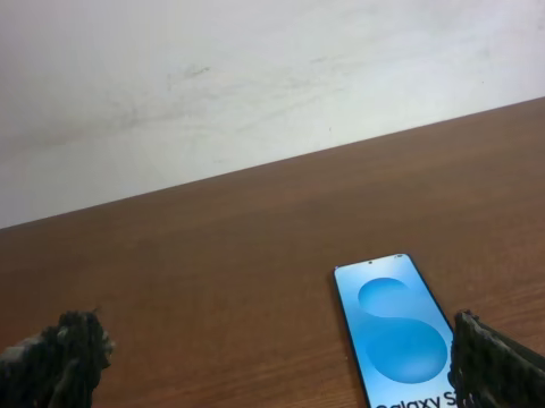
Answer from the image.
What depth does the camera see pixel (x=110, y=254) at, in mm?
487 mm
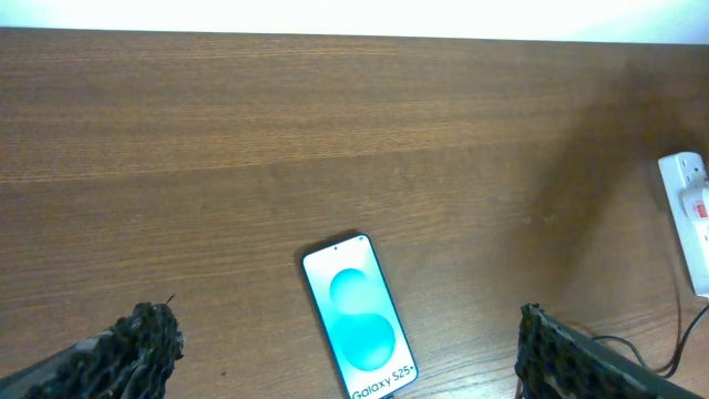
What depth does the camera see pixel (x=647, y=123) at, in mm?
551 mm
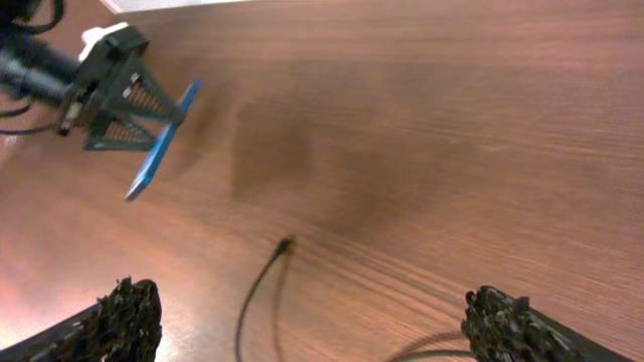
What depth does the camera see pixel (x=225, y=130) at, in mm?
484 mm
